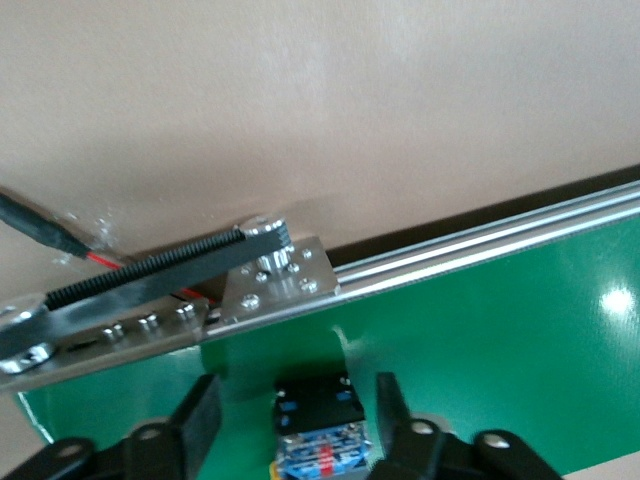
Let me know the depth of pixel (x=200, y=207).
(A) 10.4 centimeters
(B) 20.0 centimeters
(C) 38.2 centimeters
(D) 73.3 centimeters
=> (B) 20.0 centimeters
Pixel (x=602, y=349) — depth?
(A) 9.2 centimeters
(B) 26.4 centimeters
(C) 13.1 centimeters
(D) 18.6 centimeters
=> (D) 18.6 centimeters
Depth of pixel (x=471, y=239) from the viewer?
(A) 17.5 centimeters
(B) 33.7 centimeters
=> (A) 17.5 centimeters
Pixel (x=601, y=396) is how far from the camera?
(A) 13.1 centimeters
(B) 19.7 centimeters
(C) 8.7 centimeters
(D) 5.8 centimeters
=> (B) 19.7 centimeters
